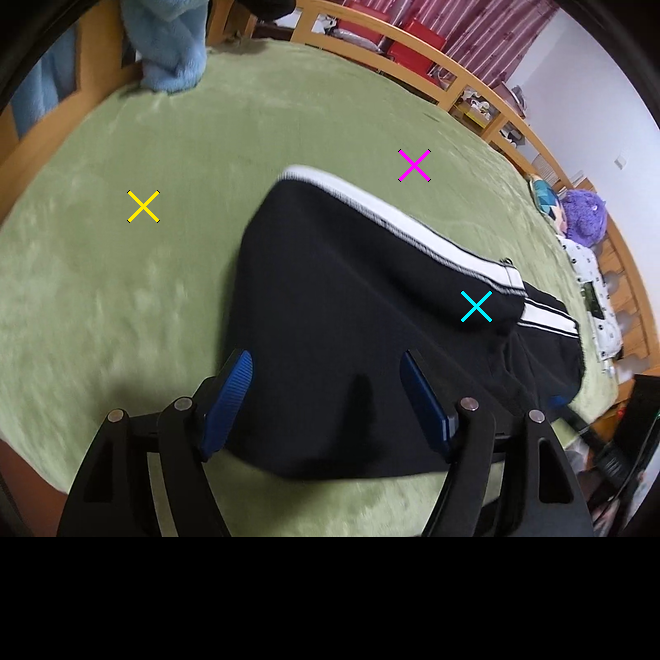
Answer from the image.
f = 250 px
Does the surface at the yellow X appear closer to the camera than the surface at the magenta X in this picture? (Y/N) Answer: Y
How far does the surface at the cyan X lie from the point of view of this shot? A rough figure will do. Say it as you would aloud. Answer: twenty centimetres
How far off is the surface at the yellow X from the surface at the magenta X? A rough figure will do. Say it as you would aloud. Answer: forty-three centimetres
